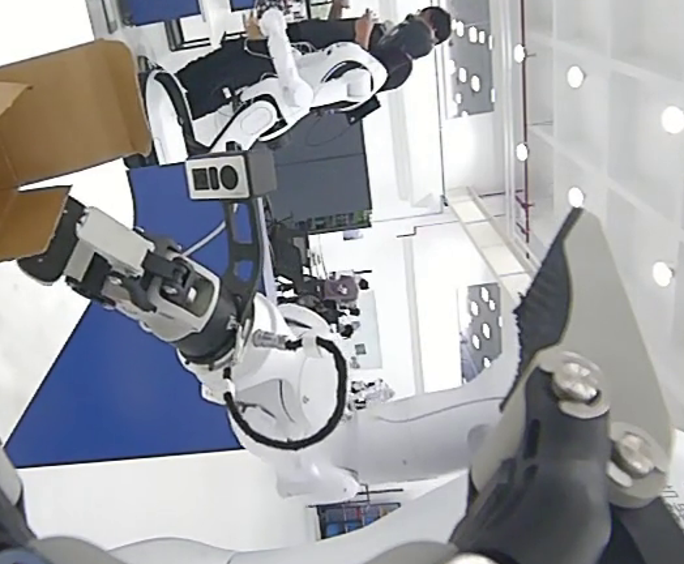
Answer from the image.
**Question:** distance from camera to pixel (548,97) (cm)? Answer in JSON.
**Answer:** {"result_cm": 712.4}

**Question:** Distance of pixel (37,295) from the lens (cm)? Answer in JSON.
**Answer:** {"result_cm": 54.7}

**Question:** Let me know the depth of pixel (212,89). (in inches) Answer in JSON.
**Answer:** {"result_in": 118.8}

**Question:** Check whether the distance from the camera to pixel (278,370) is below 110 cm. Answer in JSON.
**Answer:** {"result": true}

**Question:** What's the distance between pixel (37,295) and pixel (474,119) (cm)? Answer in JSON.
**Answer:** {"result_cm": 718.0}

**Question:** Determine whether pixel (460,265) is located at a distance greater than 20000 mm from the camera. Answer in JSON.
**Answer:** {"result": false}

